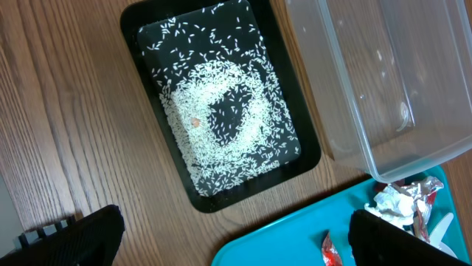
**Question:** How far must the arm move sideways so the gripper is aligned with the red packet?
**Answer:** 13.8 cm to the right.

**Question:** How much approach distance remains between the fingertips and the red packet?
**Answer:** 17.8 cm.

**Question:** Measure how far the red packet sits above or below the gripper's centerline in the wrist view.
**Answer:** 24.3 cm down.

